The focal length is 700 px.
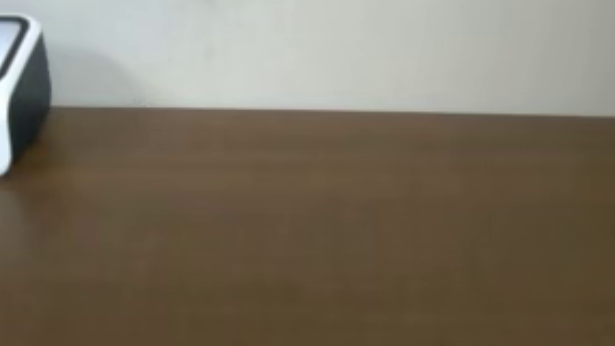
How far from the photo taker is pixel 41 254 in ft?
1.393

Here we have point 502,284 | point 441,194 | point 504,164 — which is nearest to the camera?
point 502,284

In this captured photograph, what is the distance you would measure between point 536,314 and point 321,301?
0.119 metres

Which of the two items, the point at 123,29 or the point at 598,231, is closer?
the point at 598,231

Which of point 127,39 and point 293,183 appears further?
point 127,39

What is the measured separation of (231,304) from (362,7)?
308 millimetres

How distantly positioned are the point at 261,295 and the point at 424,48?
1.009ft

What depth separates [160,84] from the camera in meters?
0.628

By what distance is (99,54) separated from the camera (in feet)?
2.019

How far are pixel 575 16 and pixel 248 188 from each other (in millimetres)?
318

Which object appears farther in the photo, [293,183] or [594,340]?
[293,183]

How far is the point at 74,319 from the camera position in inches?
14.69

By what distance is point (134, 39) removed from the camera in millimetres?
609

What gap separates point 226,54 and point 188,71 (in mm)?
39

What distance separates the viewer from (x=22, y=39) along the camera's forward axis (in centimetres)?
53.7

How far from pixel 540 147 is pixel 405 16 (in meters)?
0.157

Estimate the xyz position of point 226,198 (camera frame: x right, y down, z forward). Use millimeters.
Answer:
(-57, 18, 491)

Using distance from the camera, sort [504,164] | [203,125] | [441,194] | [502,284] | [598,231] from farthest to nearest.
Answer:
[203,125] > [504,164] > [441,194] > [598,231] > [502,284]

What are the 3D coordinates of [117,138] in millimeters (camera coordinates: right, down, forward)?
(-157, -28, 574)

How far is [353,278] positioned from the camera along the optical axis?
411 mm

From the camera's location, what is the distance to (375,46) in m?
0.610

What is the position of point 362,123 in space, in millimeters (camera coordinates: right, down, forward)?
(48, -43, 610)

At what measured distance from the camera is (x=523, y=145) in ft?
1.893
